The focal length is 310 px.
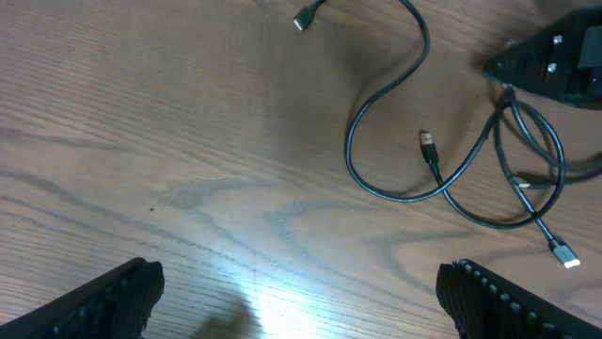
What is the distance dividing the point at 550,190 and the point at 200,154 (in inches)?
14.75

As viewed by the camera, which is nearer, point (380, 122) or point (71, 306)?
point (71, 306)

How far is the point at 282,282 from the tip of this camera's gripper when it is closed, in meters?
0.228

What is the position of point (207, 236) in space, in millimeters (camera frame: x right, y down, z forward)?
(-97, 68, 309)

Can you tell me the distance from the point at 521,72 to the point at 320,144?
19.3cm

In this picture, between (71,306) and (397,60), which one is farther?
(397,60)

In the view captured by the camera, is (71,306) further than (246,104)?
No

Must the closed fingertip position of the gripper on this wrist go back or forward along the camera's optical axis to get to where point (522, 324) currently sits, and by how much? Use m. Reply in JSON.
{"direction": "back", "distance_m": 0.031}

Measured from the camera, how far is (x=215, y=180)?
314 mm

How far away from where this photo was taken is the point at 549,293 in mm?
315

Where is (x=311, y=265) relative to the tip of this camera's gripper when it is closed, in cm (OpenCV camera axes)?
(1.0, 6.3, 21.5)

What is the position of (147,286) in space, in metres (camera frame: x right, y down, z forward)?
(-0.045, 0.034, 0.088)

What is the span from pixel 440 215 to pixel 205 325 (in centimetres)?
26.4

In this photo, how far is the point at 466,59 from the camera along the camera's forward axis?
33.7 centimetres

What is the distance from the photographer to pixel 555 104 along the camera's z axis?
0.335 meters

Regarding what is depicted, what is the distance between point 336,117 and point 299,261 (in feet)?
0.506

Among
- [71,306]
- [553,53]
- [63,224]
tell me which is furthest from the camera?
[63,224]

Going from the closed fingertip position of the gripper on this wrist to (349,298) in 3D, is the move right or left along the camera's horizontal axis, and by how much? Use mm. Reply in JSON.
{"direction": "right", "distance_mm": 48}

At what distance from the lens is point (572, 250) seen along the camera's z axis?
31.9 cm

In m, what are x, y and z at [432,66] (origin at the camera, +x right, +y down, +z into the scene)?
(0.142, -0.114, 0.334)

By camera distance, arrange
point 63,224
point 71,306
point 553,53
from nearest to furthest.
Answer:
point 71,306
point 553,53
point 63,224

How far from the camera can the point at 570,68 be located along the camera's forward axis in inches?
9.10

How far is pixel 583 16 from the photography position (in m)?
0.224

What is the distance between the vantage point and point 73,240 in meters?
0.304

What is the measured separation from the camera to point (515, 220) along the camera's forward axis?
1.053 feet

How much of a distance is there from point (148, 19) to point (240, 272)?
28.7 centimetres

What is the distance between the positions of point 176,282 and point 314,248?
5.61 inches
